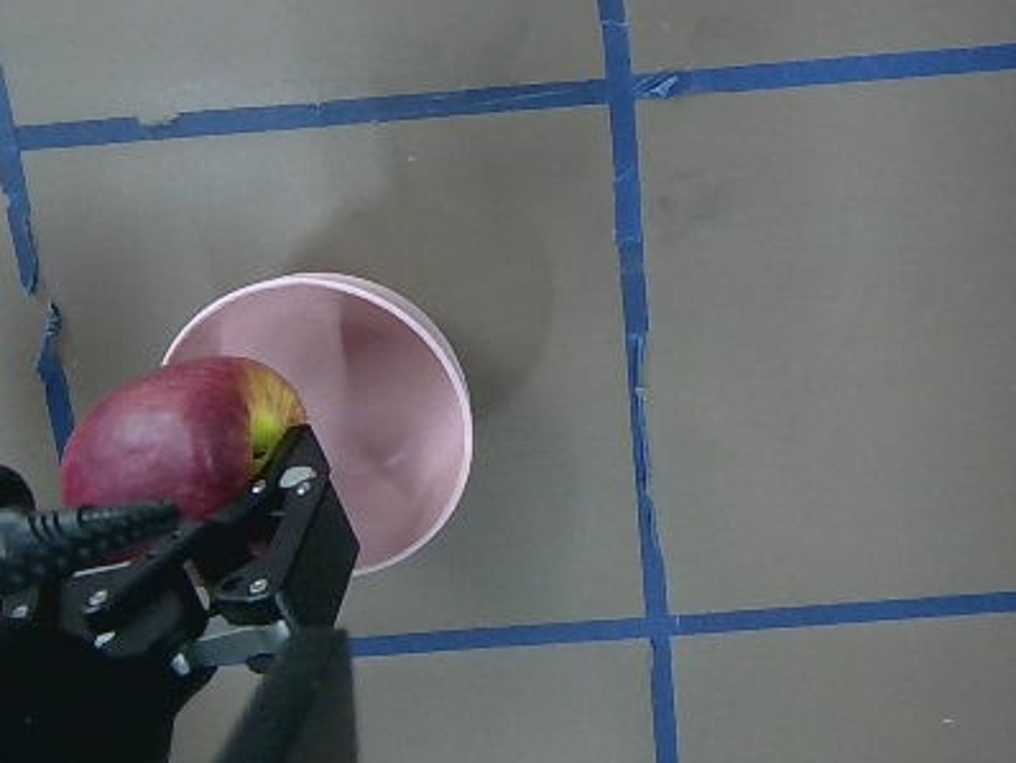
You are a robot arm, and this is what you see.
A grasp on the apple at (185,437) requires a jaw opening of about 5.6 centimetres.
